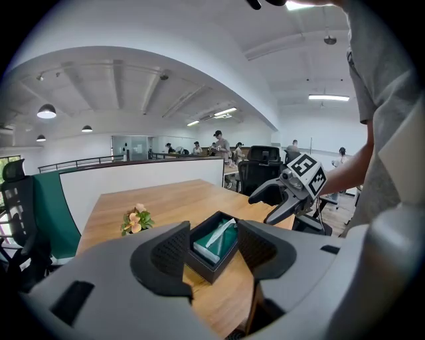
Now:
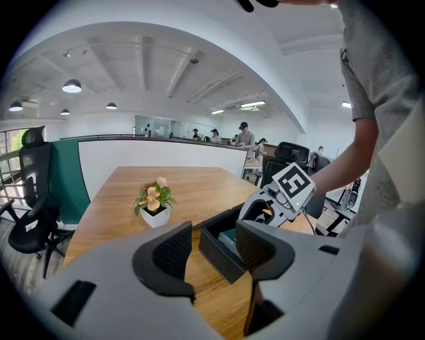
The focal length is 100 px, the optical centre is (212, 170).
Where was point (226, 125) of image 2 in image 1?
[202, 134]
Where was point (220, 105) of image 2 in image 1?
[194, 117]
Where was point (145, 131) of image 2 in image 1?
[123, 151]
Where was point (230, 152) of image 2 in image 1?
[208, 163]
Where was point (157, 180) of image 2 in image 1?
[136, 207]
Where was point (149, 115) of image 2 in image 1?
[125, 134]
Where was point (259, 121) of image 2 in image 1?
[233, 127]
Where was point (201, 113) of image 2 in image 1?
[177, 126]
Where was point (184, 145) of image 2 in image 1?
[164, 164]
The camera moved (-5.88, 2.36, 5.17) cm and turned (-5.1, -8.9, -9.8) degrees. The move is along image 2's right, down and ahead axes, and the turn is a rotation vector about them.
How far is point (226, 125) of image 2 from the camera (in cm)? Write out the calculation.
In image 1: (202, 134)
Lens distortion: small
With the camera's turn undone = (202, 134) rotated by (5.1, 8.9, 9.8) degrees = (225, 124)
Parallax in x = 225 - 226 = -1 px, too small to triangulate
Estimated depth: about 570.3 cm
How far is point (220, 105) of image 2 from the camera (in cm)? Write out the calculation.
In image 1: (194, 117)
Lens distortion: too large to triangulate
Estimated depth: about 526.3 cm
